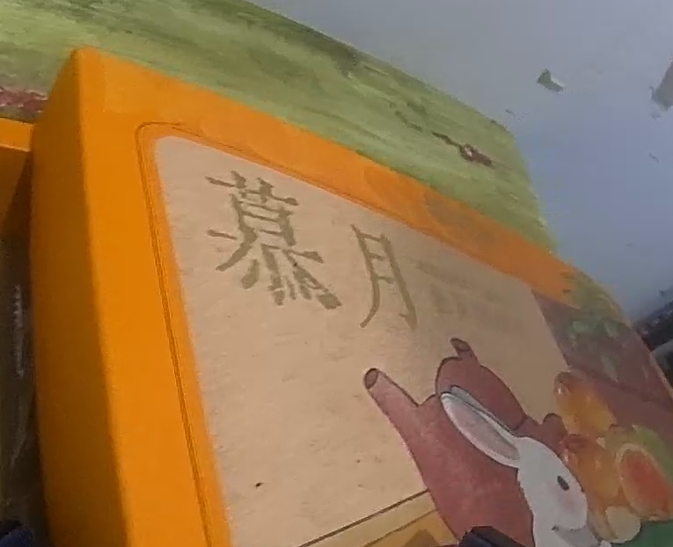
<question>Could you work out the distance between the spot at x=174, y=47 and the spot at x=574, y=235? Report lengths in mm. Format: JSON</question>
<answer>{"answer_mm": 544}</answer>
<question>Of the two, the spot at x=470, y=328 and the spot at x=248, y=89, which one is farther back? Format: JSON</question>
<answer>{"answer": "spot at x=248, y=89"}</answer>
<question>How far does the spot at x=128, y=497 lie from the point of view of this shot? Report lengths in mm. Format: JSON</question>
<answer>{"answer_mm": 110}</answer>
